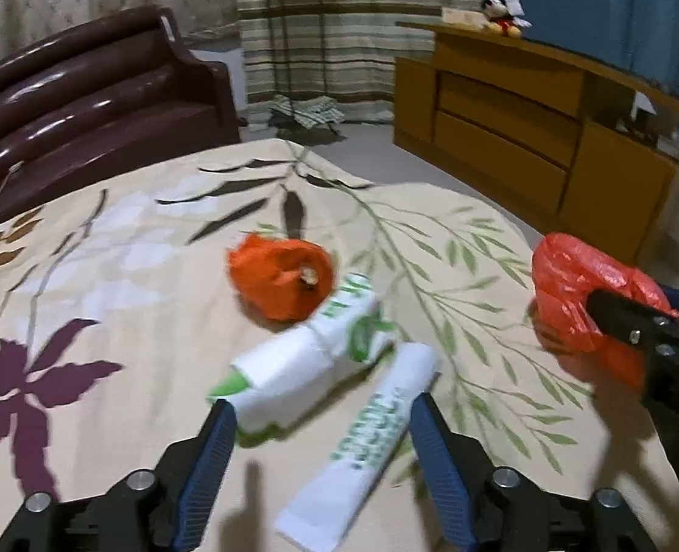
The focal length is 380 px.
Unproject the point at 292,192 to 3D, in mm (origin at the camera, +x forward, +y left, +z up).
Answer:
(314, 39, 72)

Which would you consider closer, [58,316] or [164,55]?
[58,316]

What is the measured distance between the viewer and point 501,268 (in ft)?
0.694

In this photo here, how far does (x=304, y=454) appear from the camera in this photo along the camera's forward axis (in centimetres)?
13.5

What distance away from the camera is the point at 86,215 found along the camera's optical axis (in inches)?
12.73

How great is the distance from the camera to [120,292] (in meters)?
0.206

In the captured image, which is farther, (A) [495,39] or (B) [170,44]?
(B) [170,44]

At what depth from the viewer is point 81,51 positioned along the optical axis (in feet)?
4.577

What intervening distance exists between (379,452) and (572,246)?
13.0cm

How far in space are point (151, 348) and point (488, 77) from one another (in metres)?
1.429

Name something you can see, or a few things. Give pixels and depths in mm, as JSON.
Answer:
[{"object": "white wrapper", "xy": [299, 364], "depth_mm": 138}, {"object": "white tube", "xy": [366, 452], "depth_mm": 126}, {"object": "orange ball", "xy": [281, 282], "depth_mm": 168}]

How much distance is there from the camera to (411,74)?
153.9 centimetres

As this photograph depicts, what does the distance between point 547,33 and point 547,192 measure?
86.3cm

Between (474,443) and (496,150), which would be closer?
(474,443)

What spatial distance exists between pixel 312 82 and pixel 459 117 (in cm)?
90.3

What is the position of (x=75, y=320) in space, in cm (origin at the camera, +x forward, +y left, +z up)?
(18.7, 16.2, -2.3)

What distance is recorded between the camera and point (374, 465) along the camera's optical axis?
0.405 feet

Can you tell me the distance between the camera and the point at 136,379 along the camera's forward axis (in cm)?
15.9
